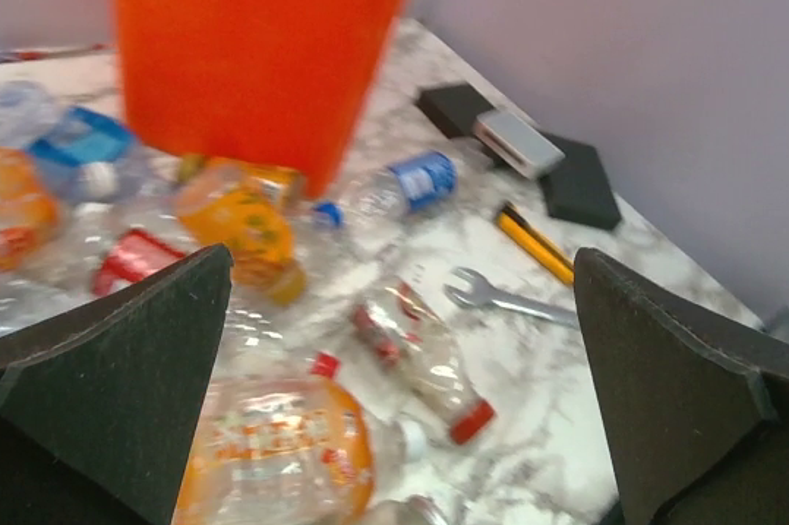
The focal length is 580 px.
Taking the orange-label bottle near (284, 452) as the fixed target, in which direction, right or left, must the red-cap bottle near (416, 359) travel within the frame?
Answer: left
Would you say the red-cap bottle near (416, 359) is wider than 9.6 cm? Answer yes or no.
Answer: no
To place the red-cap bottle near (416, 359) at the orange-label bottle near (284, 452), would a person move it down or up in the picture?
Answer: down
